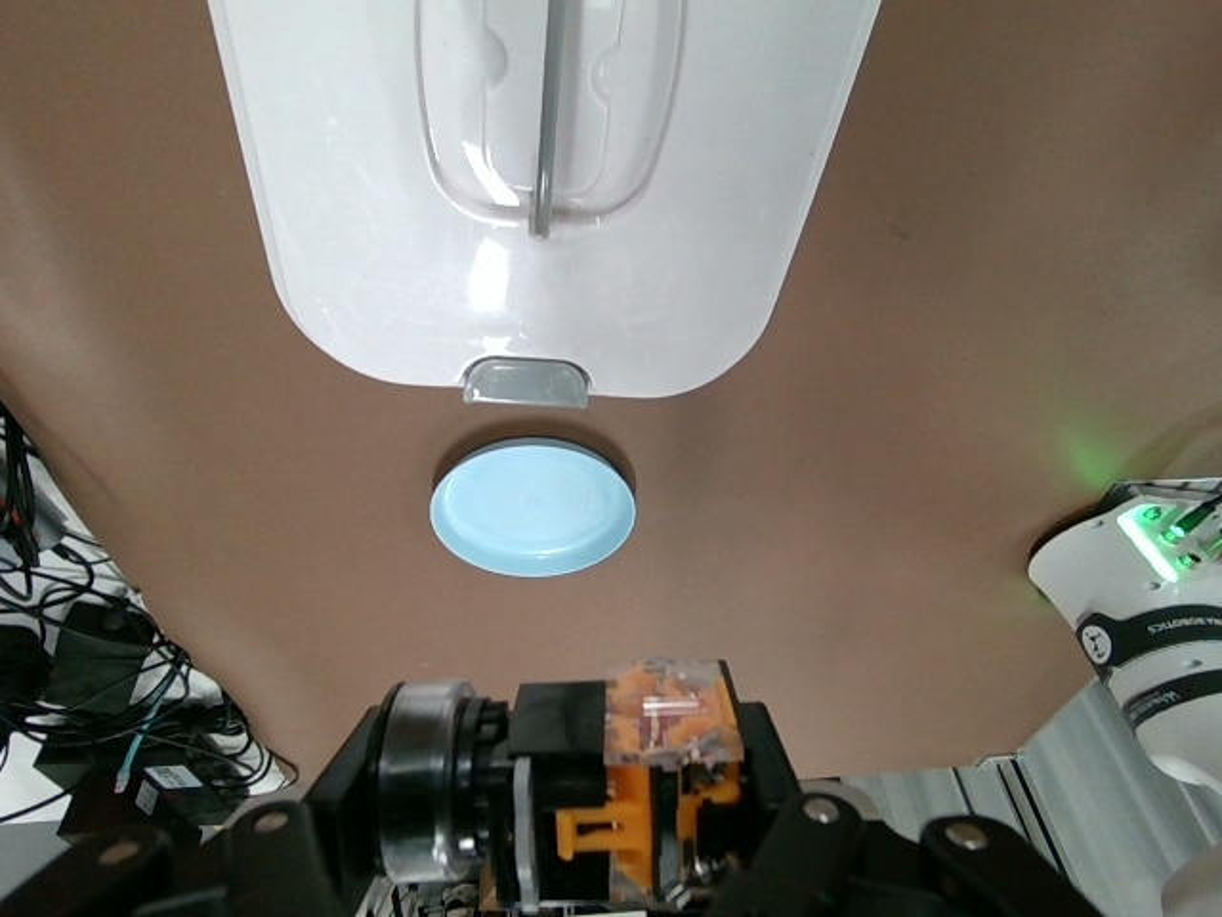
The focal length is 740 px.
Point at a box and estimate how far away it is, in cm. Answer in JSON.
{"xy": [344, 232], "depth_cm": 32.0}
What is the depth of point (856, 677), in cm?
101.1
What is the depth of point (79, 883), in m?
0.096
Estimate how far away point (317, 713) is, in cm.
97.3
